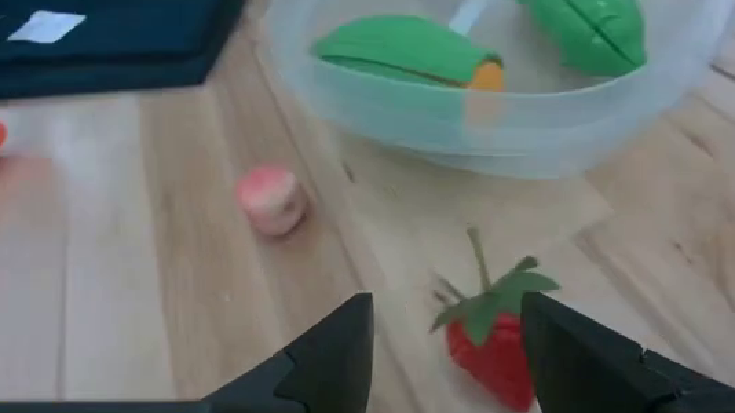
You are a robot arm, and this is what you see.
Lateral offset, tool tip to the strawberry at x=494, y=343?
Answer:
right 14 millimetres
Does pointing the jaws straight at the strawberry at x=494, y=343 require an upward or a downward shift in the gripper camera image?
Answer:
down
